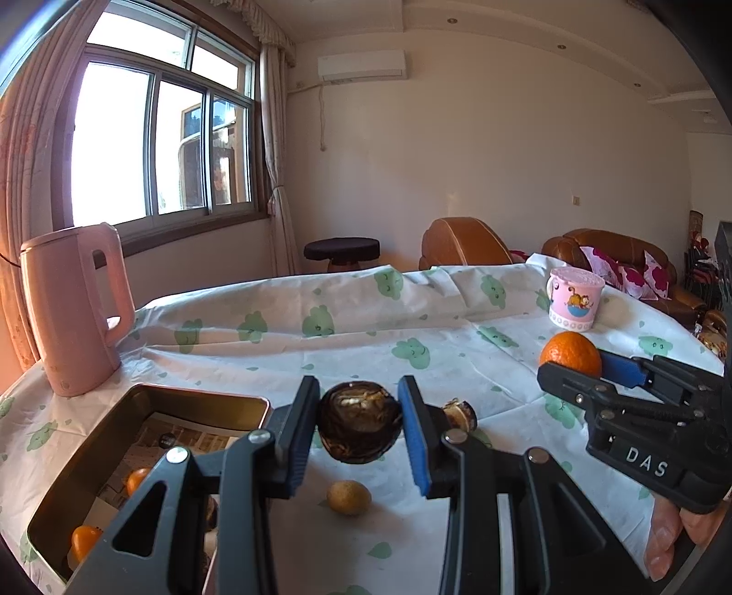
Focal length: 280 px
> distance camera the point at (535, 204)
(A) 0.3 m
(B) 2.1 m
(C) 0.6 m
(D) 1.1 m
(B) 2.1 m
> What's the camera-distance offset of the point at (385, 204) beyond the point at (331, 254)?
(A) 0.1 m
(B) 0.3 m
(B) 0.3 m
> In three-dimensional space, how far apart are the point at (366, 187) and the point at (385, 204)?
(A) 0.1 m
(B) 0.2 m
(B) 0.2 m
